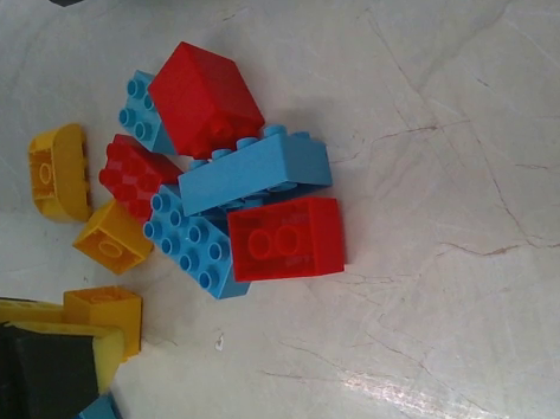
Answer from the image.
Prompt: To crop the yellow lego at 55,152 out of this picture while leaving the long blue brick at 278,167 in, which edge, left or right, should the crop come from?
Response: left

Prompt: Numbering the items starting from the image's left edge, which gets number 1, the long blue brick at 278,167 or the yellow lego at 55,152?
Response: the yellow lego

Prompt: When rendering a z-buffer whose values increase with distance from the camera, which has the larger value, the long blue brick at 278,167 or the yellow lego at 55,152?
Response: the yellow lego

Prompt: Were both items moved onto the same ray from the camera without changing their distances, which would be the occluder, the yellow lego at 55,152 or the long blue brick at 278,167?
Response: the long blue brick

